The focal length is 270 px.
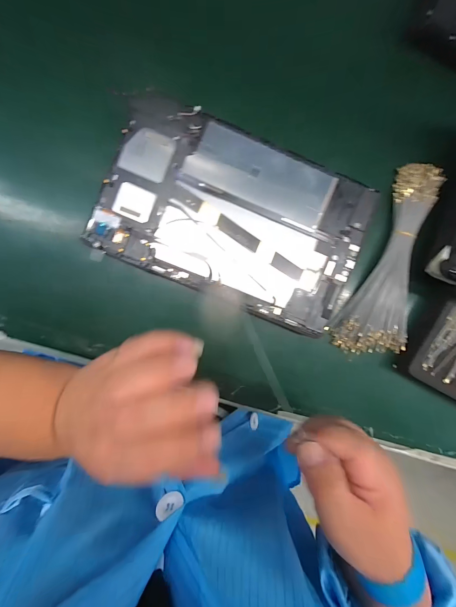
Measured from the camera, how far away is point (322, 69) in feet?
1.151

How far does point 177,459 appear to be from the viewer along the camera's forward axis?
12.7cm

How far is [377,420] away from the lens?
30.0 centimetres

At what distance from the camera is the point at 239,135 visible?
0.805 feet

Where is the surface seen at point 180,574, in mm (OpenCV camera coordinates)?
(-28, 161, 159)

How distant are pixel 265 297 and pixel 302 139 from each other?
275 millimetres

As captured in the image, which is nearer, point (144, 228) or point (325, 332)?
point (144, 228)

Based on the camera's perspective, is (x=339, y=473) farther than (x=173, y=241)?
No

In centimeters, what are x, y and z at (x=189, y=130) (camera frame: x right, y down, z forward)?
(-3.4, -15.4, 23.8)

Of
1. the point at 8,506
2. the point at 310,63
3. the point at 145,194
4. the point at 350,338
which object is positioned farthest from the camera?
the point at 310,63

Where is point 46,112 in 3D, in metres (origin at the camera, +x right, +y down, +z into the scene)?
(-0.228, -0.240, 0.335)

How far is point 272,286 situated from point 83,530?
0.220 m

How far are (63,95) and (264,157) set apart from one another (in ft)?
0.980

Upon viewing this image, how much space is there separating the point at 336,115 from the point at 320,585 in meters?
0.501

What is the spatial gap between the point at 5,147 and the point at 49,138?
62mm

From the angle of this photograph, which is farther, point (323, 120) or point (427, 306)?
point (323, 120)

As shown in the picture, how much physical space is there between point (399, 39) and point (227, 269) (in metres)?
0.333

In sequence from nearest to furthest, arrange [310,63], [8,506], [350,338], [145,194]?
[8,506]
[145,194]
[350,338]
[310,63]

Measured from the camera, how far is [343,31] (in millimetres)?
326

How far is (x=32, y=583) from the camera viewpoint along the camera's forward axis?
0.417 ft

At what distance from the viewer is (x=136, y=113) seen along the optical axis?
24.3 centimetres

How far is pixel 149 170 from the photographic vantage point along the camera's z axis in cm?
24.1

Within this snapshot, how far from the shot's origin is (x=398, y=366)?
0.965ft
